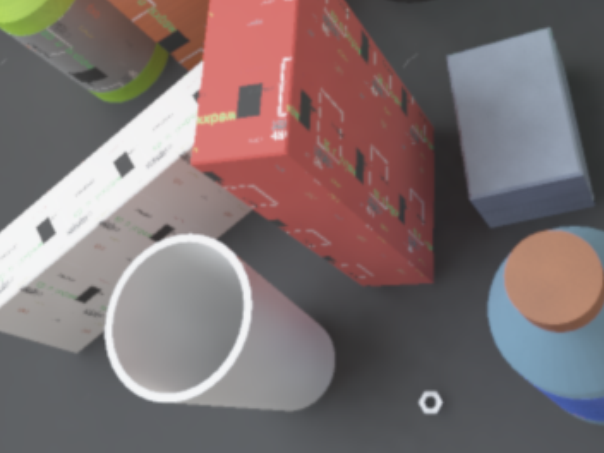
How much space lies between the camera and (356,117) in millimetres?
353

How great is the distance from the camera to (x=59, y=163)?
0.569 m

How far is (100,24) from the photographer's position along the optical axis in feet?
1.644

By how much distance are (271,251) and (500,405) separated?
5.83 inches

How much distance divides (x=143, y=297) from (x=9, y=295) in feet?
0.314

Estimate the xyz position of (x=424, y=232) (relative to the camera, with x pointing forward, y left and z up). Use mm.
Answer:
(431, -61, -3)

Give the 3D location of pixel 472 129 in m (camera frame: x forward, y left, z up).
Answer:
(0.405, -0.080, 0.045)

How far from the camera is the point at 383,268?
0.418m

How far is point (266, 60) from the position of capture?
0.303 meters

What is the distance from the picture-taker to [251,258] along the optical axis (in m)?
0.487

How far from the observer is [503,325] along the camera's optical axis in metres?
0.308

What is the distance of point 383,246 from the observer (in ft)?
1.256
